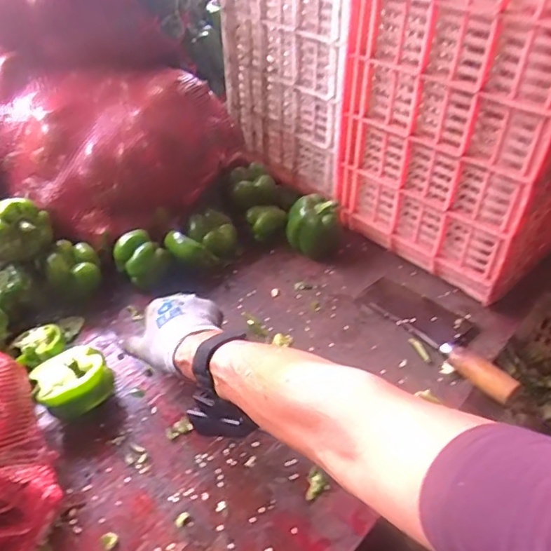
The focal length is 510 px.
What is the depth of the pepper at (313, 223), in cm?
77.2
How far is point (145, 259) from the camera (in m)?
0.678
